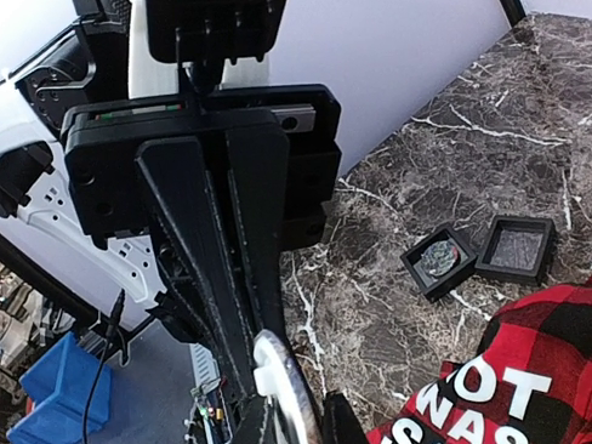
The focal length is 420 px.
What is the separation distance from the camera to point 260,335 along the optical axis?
0.099 meters

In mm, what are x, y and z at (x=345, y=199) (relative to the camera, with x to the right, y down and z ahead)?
(75, -34, 631)

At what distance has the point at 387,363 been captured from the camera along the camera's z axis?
0.405 metres

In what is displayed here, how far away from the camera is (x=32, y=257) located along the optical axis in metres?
0.624

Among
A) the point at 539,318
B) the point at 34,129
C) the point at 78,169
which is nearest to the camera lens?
the point at 78,169

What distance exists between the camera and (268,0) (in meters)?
0.097

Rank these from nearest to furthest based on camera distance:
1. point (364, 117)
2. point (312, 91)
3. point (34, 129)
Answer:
point (312, 91) → point (34, 129) → point (364, 117)

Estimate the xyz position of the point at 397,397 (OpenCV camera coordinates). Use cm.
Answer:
(9.8, 17.1, 37.2)

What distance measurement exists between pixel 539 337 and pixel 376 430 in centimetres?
17.2

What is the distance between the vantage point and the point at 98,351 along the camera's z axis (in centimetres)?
76.4

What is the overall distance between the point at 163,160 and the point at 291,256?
0.510 m

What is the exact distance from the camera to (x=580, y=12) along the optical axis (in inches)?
21.09

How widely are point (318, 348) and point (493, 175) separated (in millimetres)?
300

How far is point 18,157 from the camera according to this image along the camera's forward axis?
0.367 meters

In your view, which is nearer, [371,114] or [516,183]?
[516,183]

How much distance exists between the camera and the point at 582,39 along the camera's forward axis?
507 mm

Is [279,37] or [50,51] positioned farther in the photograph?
[279,37]

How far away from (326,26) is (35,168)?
18.58 inches

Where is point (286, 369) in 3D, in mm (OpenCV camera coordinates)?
(-2, 33, 89)

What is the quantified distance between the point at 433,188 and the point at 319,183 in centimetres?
39.8

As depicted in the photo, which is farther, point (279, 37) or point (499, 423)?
point (279, 37)

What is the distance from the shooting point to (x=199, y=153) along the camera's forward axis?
12.1 cm

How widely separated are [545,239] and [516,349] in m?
0.188
